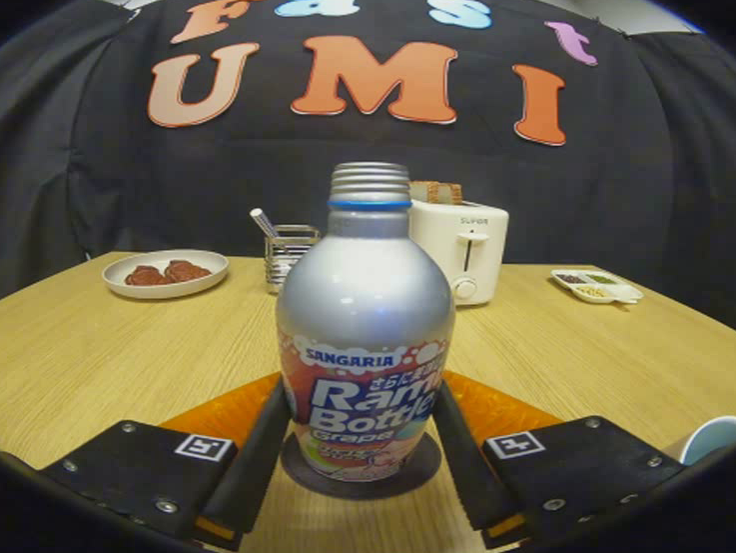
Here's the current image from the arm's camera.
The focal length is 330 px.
From the lens, the spot at pixel (577, 313) is about 42.3 centimetres away.
The spot at pixel (616, 370) and the spot at pixel (304, 406) differ in depth, and the closer of them is the spot at pixel (304, 406).
Along the camera's viewing axis, the spot at pixel (452, 247) is 41.1 centimetres out.
